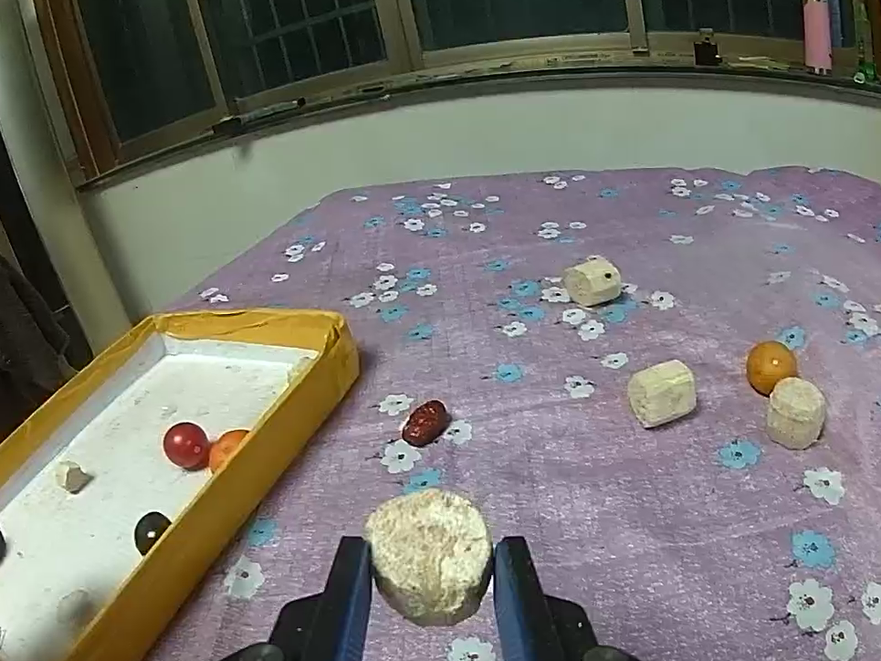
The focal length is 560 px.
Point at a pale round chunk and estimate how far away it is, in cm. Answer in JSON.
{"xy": [426, 539], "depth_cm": 11.5}
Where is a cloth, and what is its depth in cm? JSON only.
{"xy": [857, 584], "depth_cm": 17.8}
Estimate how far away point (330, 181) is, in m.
1.45
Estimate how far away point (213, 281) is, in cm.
59.6
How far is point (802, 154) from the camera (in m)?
0.98
